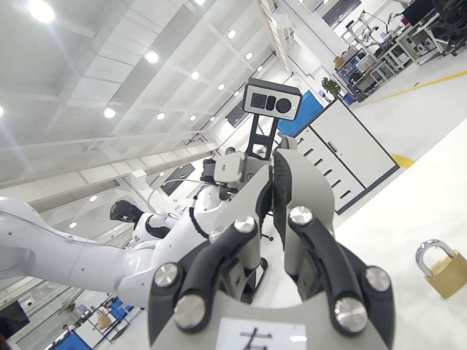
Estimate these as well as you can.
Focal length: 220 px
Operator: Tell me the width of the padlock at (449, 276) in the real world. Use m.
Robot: Approx. 0.043 meters.
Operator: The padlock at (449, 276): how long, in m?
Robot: Approx. 0.062 meters.
